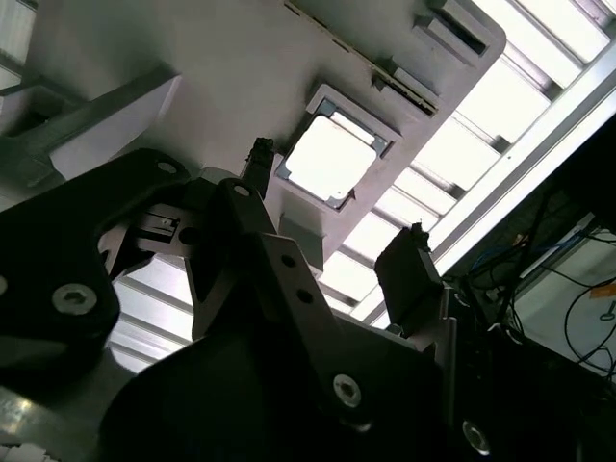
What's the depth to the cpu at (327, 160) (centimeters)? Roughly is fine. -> 22 centimeters.
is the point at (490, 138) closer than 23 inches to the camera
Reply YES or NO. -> YES.
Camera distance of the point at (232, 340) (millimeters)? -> 71 millimeters.
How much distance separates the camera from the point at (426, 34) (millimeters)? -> 201 millimeters.
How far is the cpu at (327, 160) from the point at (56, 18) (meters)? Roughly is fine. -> 0.16 meters.
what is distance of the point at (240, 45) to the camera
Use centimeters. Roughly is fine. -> 21 centimeters.
